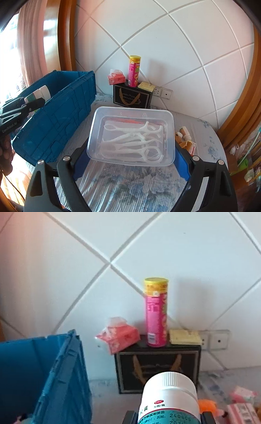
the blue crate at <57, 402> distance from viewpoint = 303 mm
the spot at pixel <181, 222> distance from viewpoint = 668 mm
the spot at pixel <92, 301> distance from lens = 760 mm
